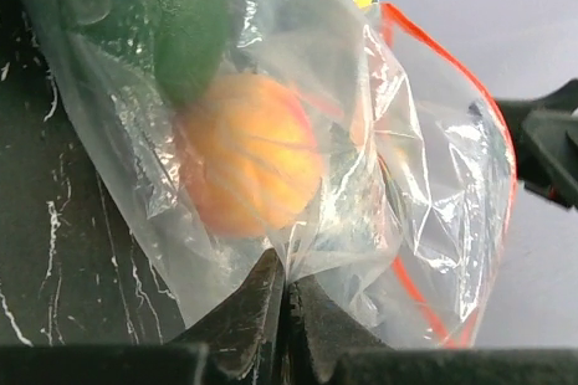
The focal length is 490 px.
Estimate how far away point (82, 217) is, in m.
0.189
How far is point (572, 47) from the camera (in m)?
0.718
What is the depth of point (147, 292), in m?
0.222
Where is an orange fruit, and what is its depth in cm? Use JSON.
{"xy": [251, 169], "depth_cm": 17.1}
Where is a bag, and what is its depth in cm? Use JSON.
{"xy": [247, 118], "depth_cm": 17.4}
